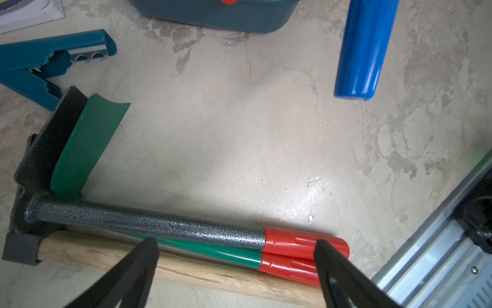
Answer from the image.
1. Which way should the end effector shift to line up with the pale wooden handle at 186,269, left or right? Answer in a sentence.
Compared with the jaws, the pale wooden handle at 186,269 is off to the left.
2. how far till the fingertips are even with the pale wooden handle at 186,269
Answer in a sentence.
Measured along the approach axis, the fingertips are short of the pale wooden handle at 186,269 by 54 mm.
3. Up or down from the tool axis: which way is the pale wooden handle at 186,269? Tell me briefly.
The gripper should go down.
